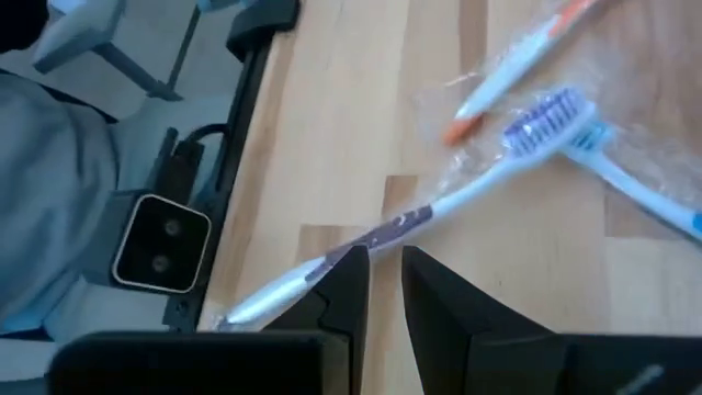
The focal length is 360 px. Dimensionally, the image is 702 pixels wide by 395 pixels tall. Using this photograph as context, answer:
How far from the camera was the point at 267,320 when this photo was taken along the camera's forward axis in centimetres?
17.4

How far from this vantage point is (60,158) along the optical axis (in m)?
0.535

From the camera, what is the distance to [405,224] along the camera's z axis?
143mm

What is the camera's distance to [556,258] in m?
0.131

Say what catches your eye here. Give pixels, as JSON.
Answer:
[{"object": "purple-and-white handle", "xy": [373, 244]}]

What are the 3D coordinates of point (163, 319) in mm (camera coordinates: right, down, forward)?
(-104, 68, 198)

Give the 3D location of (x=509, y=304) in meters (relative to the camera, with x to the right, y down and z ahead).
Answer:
(0.060, 0.040, 0.133)

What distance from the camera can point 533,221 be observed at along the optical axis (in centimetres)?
13.9

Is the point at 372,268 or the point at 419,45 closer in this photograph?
the point at 372,268

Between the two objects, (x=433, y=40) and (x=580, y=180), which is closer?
(x=580, y=180)

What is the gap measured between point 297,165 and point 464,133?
0.090 metres

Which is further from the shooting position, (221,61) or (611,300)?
(221,61)

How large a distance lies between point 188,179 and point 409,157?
121mm

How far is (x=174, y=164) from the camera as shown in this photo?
193mm

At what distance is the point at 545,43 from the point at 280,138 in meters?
0.143

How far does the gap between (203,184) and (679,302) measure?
222 millimetres

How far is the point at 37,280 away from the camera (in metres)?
0.521

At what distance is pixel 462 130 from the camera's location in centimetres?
16.2
